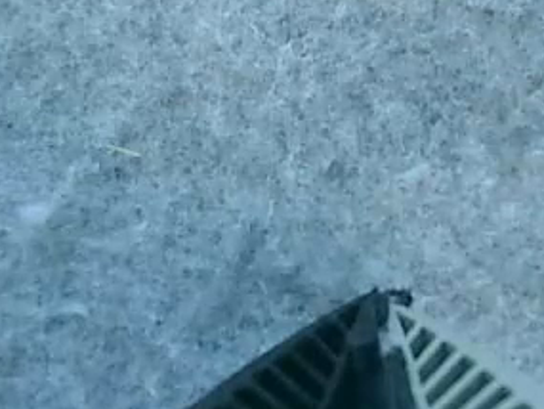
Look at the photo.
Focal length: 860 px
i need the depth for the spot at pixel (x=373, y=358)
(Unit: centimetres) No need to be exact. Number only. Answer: 12
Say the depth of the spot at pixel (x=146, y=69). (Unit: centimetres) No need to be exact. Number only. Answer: 15
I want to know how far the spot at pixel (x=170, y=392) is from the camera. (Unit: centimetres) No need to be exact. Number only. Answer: 14
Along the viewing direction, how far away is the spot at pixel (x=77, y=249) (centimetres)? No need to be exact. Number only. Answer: 15
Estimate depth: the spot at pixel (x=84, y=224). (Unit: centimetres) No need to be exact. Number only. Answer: 15
